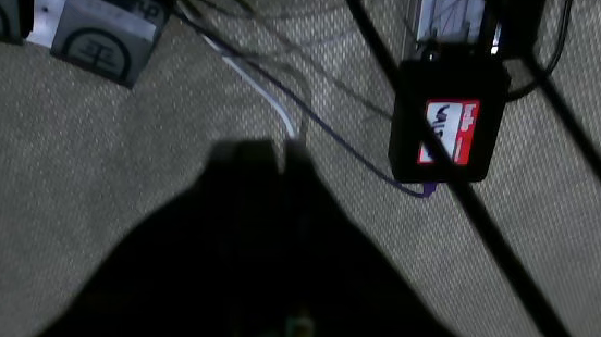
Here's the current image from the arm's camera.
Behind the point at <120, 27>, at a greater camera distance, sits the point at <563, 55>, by 0.111 meters.
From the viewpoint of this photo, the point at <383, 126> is 0.688 meters away.
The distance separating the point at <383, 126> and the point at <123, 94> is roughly 0.294 meters.
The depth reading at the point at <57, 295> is 0.809 meters.
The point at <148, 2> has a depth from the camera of 0.556 meters.
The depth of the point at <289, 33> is 0.617 meters.
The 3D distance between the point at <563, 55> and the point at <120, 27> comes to 0.474 meters.
